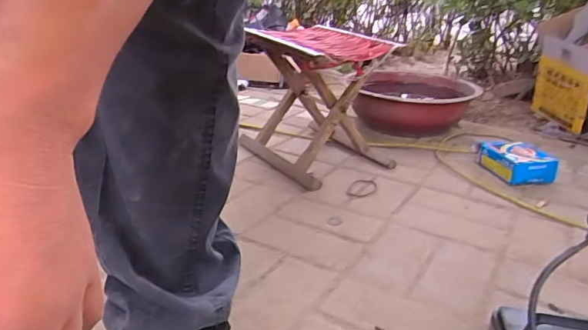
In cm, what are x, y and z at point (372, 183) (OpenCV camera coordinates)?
(16.7, 3.9, 100.2)

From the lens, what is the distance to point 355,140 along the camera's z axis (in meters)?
1.11

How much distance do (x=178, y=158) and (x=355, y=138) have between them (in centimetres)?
76.6

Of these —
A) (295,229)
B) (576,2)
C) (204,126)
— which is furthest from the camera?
(576,2)

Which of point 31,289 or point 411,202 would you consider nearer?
point 31,289

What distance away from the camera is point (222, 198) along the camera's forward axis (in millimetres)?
418

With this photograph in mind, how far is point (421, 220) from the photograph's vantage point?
870mm

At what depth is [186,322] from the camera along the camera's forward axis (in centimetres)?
40.0

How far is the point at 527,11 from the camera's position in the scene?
1.39 metres

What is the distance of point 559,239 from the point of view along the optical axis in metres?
0.78

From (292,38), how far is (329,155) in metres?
0.29

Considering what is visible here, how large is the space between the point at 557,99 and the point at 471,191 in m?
0.44

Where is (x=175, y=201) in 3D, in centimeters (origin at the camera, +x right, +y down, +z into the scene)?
(-10.2, 3.2, 40.7)

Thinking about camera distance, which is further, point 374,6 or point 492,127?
point 374,6

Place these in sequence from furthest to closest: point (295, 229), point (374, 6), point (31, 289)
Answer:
point (374, 6) > point (295, 229) > point (31, 289)

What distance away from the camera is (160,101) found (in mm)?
368

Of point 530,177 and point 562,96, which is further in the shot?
point 562,96

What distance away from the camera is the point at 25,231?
177 millimetres

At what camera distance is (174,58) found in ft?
1.17

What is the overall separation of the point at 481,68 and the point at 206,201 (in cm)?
156.4

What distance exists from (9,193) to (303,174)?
842mm

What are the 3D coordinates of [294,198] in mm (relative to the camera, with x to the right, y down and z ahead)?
(1, 67, 931)

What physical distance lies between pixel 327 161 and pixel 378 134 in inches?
7.50
